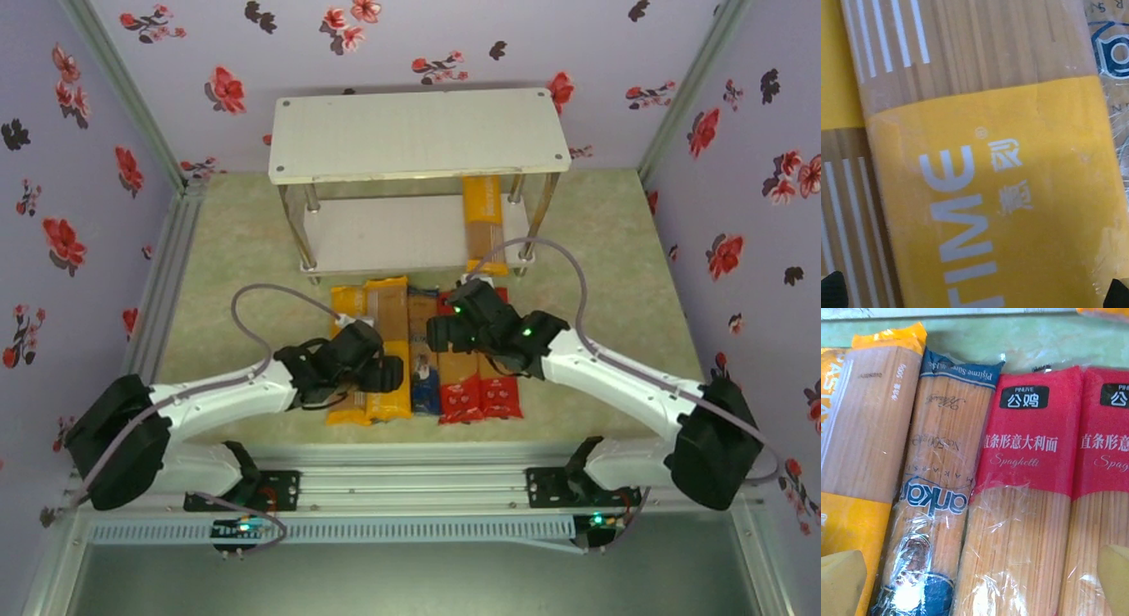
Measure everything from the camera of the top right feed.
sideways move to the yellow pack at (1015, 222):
11mm right
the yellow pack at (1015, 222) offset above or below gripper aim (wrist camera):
12mm up
